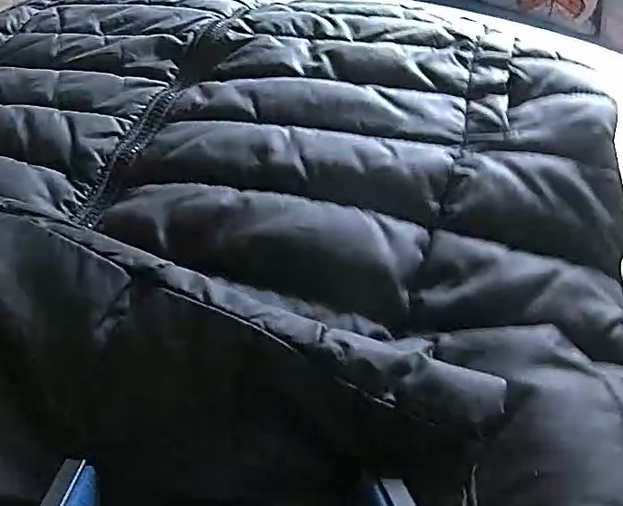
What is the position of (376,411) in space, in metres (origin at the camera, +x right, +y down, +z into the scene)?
(0.016, 0.036, 0.126)

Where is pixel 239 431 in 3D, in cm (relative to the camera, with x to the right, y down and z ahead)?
(-1.7, 4.3, 12.9)

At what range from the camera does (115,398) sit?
0.131 meters

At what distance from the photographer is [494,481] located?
0.425ft

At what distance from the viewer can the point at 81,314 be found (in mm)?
136

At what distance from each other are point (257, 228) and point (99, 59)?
181 millimetres

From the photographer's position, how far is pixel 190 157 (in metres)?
0.233

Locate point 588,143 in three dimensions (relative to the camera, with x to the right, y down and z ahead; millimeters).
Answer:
(122, -50, 221)

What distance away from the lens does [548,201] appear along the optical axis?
0.204m

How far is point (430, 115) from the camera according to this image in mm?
249

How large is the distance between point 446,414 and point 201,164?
0.150 meters

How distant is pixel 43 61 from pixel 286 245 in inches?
8.74

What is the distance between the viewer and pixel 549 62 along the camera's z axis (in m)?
0.282

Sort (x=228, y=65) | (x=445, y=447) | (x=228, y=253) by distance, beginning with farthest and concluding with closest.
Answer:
(x=228, y=65) → (x=228, y=253) → (x=445, y=447)

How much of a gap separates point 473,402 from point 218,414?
2.42 inches

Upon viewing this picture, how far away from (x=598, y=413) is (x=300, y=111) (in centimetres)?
17.9

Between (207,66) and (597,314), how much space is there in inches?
9.24

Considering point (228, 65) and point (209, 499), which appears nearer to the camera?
point (209, 499)

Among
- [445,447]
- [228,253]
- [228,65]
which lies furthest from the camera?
[228,65]

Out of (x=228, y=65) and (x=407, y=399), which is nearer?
(x=407, y=399)

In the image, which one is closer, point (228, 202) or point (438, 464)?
point (438, 464)

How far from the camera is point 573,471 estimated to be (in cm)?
12.5

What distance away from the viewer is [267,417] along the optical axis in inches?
5.06
